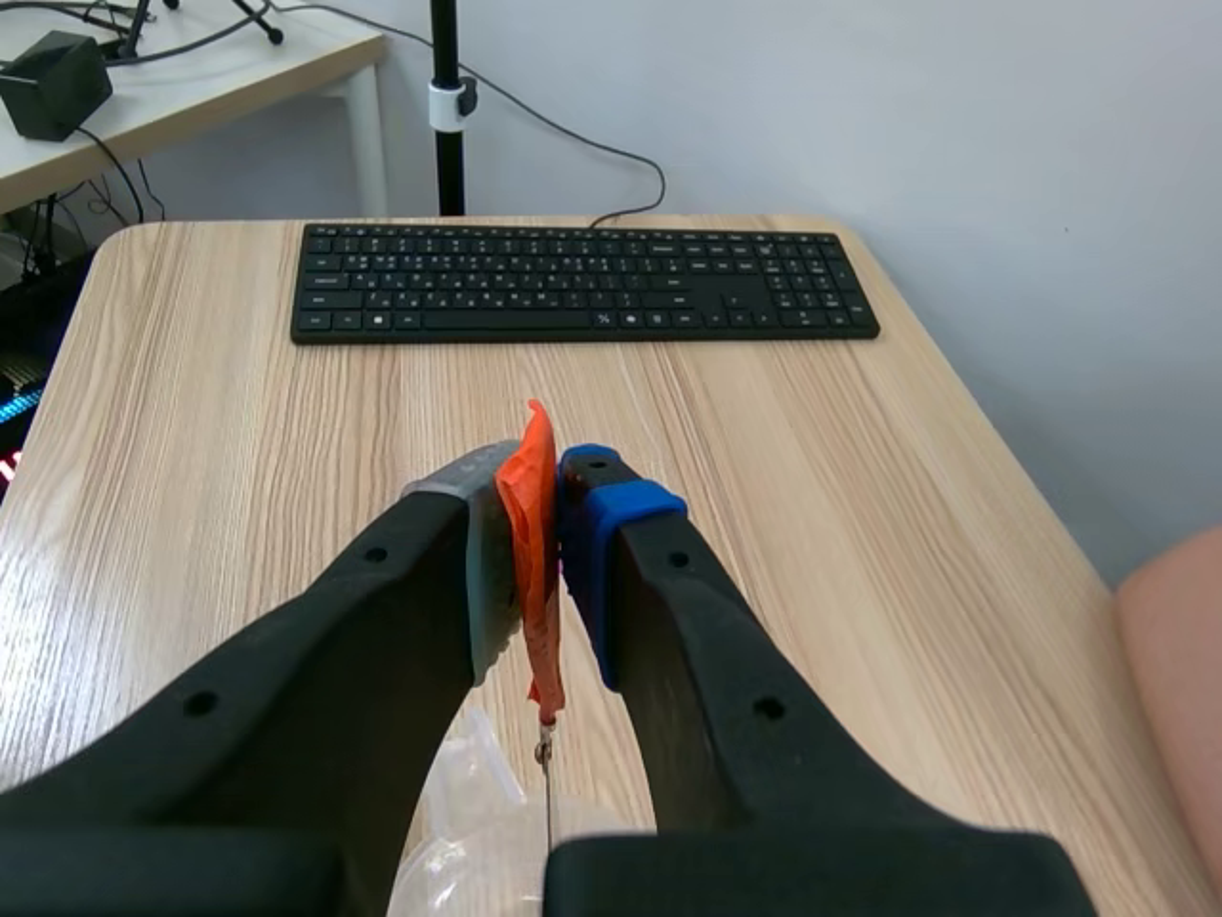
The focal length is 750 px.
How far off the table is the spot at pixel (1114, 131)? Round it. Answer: 14 centimeters
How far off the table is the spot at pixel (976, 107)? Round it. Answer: 12 centimeters
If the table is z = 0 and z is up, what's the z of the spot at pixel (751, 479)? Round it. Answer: 0 centimeters
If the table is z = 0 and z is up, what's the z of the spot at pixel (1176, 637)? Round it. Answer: 5 centimeters
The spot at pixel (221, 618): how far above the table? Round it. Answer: 0 centimeters
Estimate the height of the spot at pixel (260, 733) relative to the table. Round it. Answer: 28 centimeters
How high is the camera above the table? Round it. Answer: 35 centimeters
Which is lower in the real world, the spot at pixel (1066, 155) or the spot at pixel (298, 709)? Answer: The spot at pixel (1066, 155)
